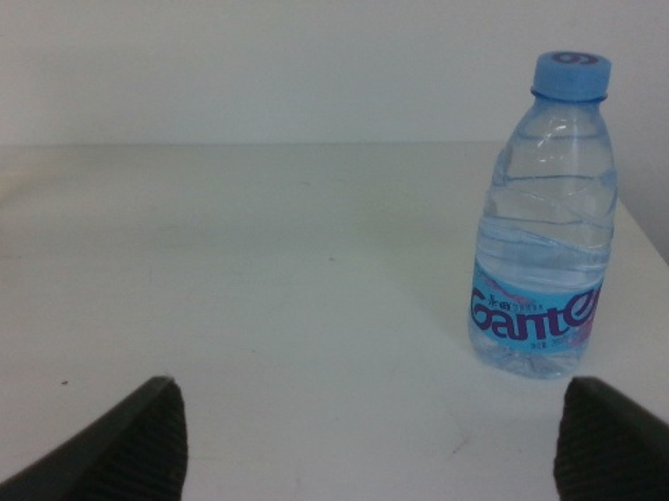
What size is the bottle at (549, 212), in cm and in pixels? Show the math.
Physical size ≈ 16.5 cm
Endpoints: (517, 373), (581, 53)
Size in pixels = √((581 - 517)² + (373 - 53)²) = 326 px
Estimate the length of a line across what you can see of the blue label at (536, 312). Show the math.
Physical size ≈ 6.1 cm
Endpoints: (471, 303), (592, 321)
Size in pixels = √((592 - 471)² + (321 - 303)²) = 122 px
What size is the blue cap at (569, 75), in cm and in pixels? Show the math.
Physical size ≈ 3.0 cm
Endpoints: (535, 71), (608, 81)
Size in pixels = √((608 - 535)² + (81 - 71)²) = 74 px
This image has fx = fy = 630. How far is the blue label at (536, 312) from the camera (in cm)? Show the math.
Depth = focal length × physical size / size in pixels = 630 × 6.1 / 122 = 31.5 cm
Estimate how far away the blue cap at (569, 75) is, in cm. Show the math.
Depth = focal length × physical size / size in pixels = 630 × 3.0 / 74 = 25.5 cm
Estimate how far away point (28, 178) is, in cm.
57.2
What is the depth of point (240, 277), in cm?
43.0
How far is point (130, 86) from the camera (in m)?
0.62
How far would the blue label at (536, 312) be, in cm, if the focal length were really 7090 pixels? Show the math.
Depth = focal length × physical size / size in pixels = 7090 × 6.1 / 122 = 354.5 cm
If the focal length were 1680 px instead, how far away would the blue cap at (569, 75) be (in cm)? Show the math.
Depth = focal length × physical size / size in pixels = 1680 × 3.0 / 74 = 68.1 cm
